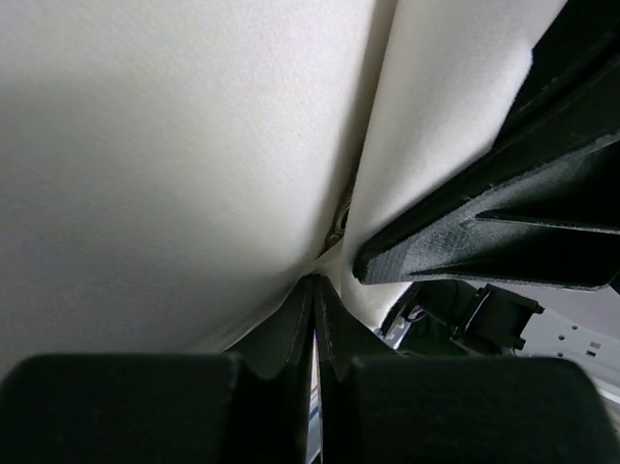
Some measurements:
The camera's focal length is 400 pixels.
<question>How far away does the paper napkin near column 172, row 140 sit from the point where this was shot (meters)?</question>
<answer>about 0.068 meters</answer>
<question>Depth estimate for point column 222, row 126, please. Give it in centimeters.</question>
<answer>about 7.5 centimeters</answer>
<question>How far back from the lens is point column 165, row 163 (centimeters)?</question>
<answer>about 7.0 centimeters</answer>
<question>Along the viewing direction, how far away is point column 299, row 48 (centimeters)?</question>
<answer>about 8.0 centimeters</answer>
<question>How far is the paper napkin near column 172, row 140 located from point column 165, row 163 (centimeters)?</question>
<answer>about 0.4 centimeters</answer>
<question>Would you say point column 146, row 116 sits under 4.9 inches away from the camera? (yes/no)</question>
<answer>yes</answer>
